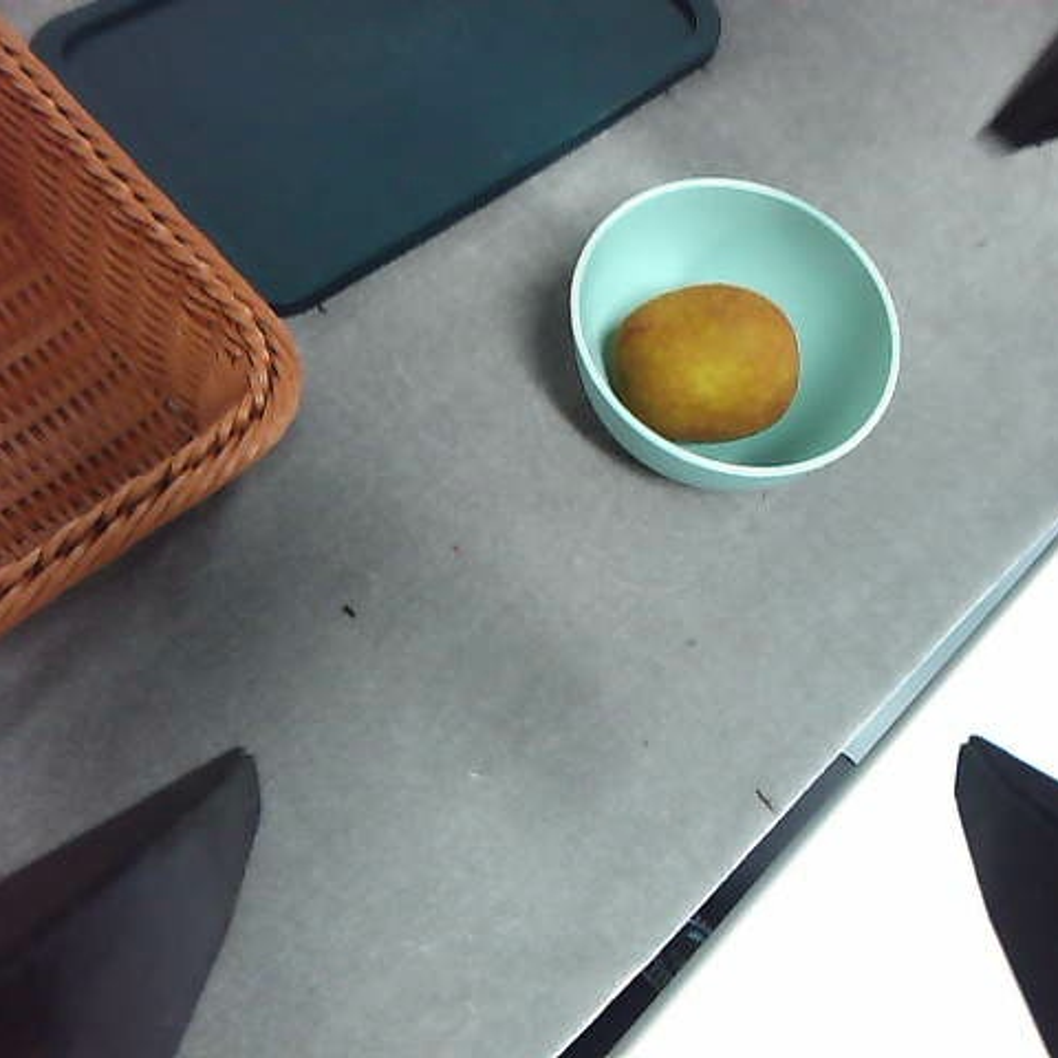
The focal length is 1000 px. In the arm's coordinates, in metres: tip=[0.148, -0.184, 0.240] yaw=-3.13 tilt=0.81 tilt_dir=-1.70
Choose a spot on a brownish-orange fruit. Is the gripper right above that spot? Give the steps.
Brownish-orange fruit: pixel (706, 353)
Going straight down, the gripper lands at: (517, 913)
Error right in the picture ≈ 0.056 m
Error up in the picture ≈ 0.181 m
Picture right, in the arm's axes = (cos(yaw), sin(yaw)) = (cos(-3.13), sin(-3.13)) = (-1.000, -0.012)
Picture up, in the arm's axes = (-sin(yaw), cos(yaw)) = (0.012, -1.000)
Move = error right × picture right + error up × picture up = 0.056 × (-1.000, -0.012) + 0.181 × (0.012, -1.000) = (-0.054, -0.182) m
New position = tip + move = (0.148, -0.184) + (-0.054, -0.182) = (0.094, -0.366) m
Length of the move = √((-0.054)² + (-0.182)²) = 0.190 m
Lined up (within 0.02 m)? 0.190 ≥ 0.02, so no
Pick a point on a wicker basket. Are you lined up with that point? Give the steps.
Wicker basket: pixel (93, 373)
Going straight down, the gripper lands at: (517, 913)
Error right in the picture ≈ -0.155 m
Error up in the picture ≈ 0.174 m
Picture right, in the arm's axes = (cos(yaw), sin(yaw)) = (cos(-3.13), sin(-3.13)) = (-1.000, -0.012)
Picture up, in the arm's axes = (-sin(yaw), cos(yaw)) = (0.012, -1.000)
Move = error right × picture right + error up × picture up = -0.155 × (-1.000, -0.012) + 0.174 × (0.012, -1.000) = (0.157, -0.172) m
New position = tip + move = (0.148, -0.184) + (0.157, -0.172) = (0.305, -0.356) m
Length of the move = √(0.157² + (-0.172)²) = 0.233 m
Lined up (within 0.02 m)? 0.233 ≥ 0.02, so no
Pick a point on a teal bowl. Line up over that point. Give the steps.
Teal bowl: pixel (686, 232)
Going straight down, the gripper lands at: (517, 913)
Error right in the picture ≈ 0.053 m
Error up in the picture ≈ 0.241 m
Picture right, in the arm's axes = (cos(yaw), sin(yaw)) = (cos(-3.13), sin(-3.13)) = (-1.000, -0.012)
Picture up, in the arm's axes = (-sin(yaw), cos(yaw)) = (0.012, -1.000)
Move = error right × picture right + error up × picture up = 0.053 × (-1.000, -0.012) + 0.241 × (0.012, -1.000) = (-0.050, -0.242) m
New position = tip + move = (0.148, -0.184) + (-0.050, -0.242) = (0.098, -0.426) m
Length of the move = √((-0.050)² + (-0.242)²) = 0.247 m
Lined up already (within 0.02 m)? 0.247 ≥ 0.02, so no
